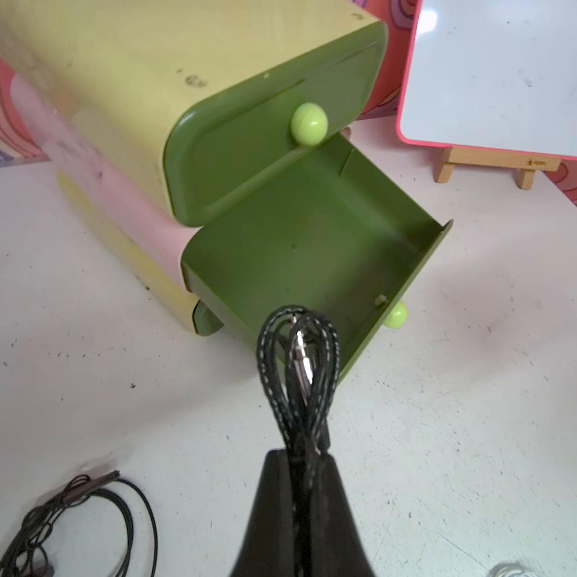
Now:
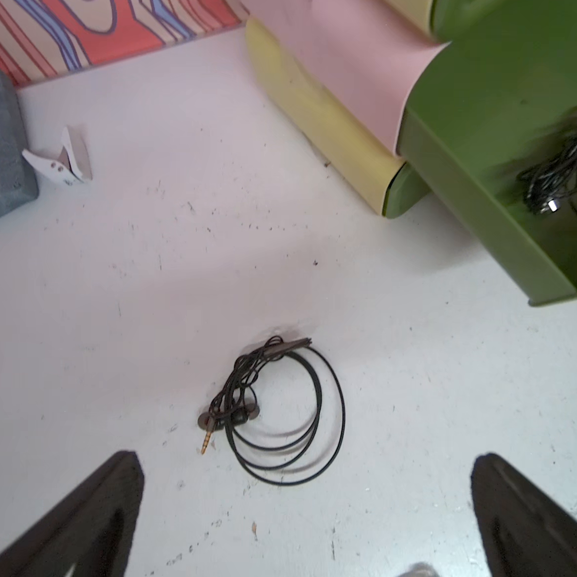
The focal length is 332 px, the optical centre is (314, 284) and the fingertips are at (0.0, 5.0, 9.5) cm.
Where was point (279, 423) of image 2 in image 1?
out of view
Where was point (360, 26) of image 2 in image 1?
[139, 204]
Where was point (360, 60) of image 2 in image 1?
[143, 226]
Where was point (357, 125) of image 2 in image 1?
[158, 266]
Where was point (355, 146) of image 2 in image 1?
[161, 281]
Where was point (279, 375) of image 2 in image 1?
[83, 520]
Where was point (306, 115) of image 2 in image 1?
[120, 249]
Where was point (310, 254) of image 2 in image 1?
[128, 377]
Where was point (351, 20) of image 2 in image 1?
[132, 198]
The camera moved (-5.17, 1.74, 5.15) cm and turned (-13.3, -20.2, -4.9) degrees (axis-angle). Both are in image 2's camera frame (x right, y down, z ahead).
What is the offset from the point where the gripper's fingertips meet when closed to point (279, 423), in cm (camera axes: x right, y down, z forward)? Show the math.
In image 1: out of view, so can't triangulate
Estimated depth ≈ 25.4 cm
Right of the camera ≈ -2.7 cm
Down from the camera ≈ 10.0 cm
Offset = (right, down, depth) - fingertips = (-2.7, 10.0, 25.4) - (0.0, 5.0, 9.5) = (-2.7, 5.0, 15.9) cm
Would closing now pinch that exact spot? no
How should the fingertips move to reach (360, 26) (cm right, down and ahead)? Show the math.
In image 1: (139, 204)
Lens distortion: small, but non-square pixels can throw off triangulation
Estimated depth ≈ 17.0 cm
Right of the camera ≈ 2.4 cm
Down from the camera ≈ -12.4 cm
Offset = (right, down, depth) - fingertips = (2.4, -12.4, 17.0) - (0.0, 5.0, 9.5) = (2.4, -17.4, 7.5) cm
Would closing now pinch that exact spot? no
